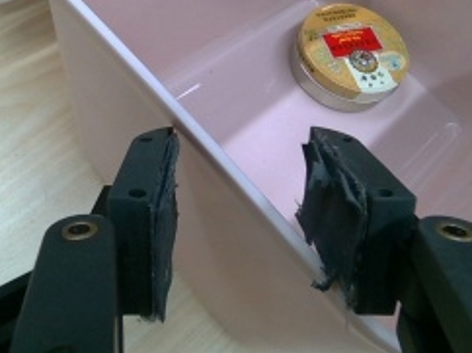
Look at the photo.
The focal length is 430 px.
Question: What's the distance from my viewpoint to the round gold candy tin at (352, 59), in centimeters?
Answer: 25.3 cm

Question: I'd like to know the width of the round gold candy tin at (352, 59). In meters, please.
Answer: 0.066 m

